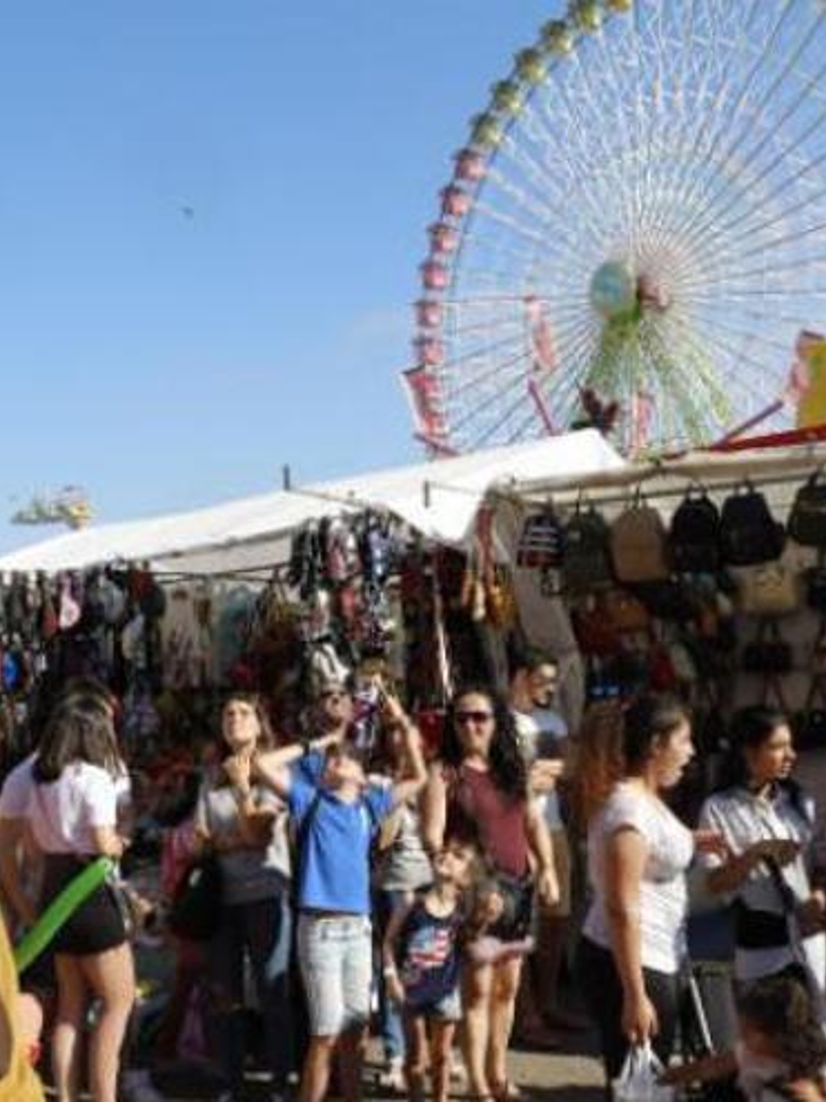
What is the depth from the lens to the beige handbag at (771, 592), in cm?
758.2
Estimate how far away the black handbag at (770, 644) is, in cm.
764.5
